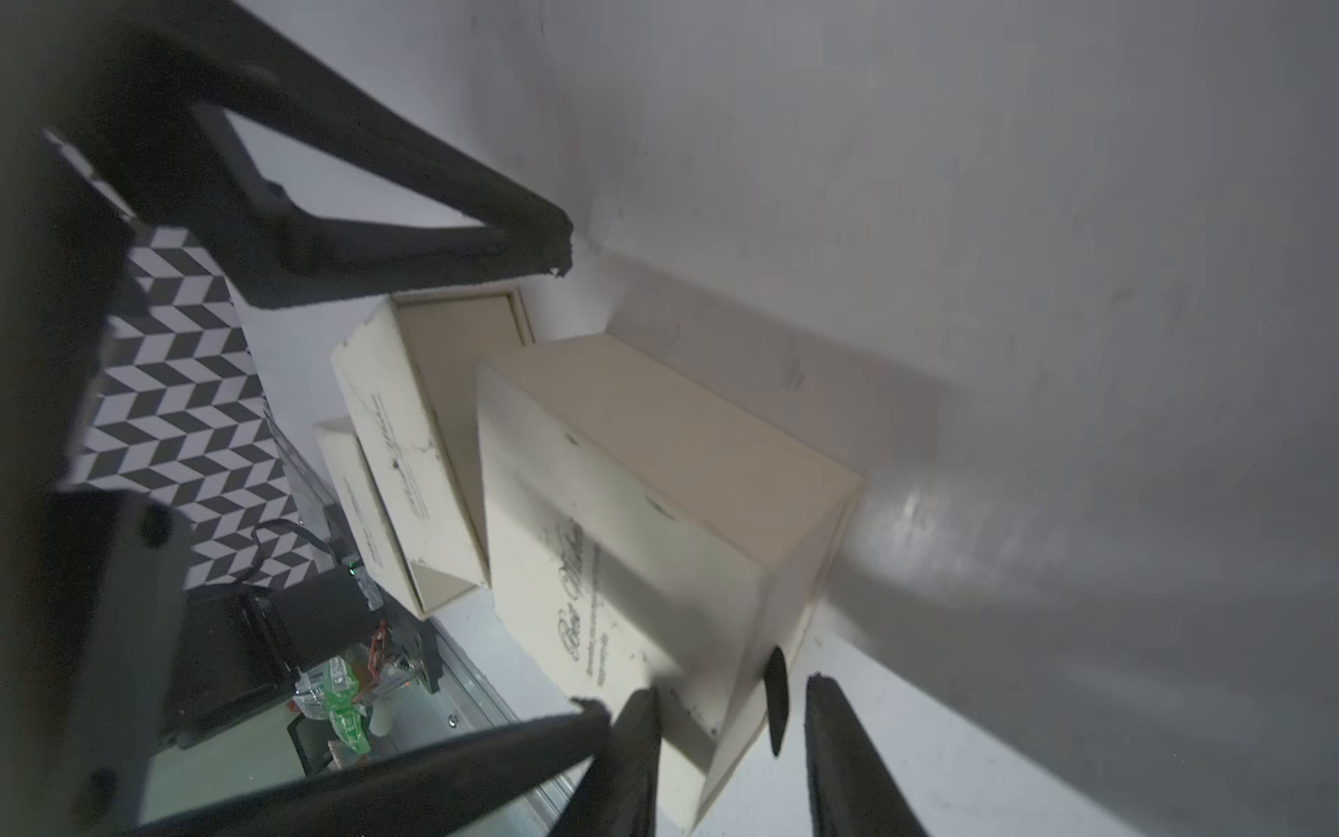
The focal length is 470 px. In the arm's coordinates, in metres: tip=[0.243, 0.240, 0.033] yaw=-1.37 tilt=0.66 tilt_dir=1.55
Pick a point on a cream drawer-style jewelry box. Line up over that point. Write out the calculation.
Cream drawer-style jewelry box: pixel (653, 508)
Where the gripper would land: (707, 699)
Error right in the picture ≈ -0.006 m
Error up in the picture ≈ 0.042 m
Picture right, in the arm's axes = (cos(yaw), sin(yaw)) = (cos(-1.37), sin(-1.37)) = (0.199, -0.980)
Picture up, in the arm's axes = (-sin(yaw), cos(yaw)) = (0.980, 0.199)
Move = error right × picture right + error up × picture up = -0.006 × (0.199, -0.980) + 0.042 × (0.980, 0.199) = (0.040, 0.014) m
Target = tip + move = (0.243, 0.240) + (0.040, 0.014) = (0.283, 0.254) m
Length of the move = √(0.040² + 0.014²) = 0.042 m
Already lined up (within 0.02 m)? 0.042 ≥ 0.02, so no
